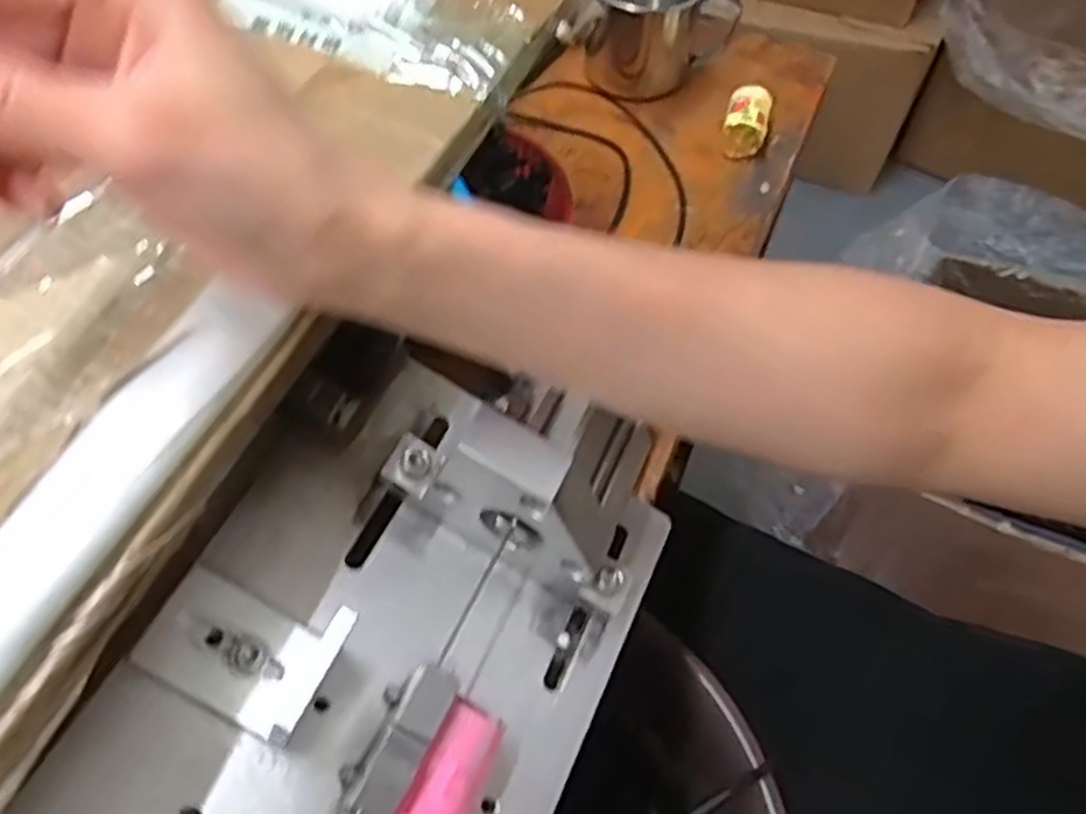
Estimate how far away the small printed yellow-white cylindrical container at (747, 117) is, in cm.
50.1
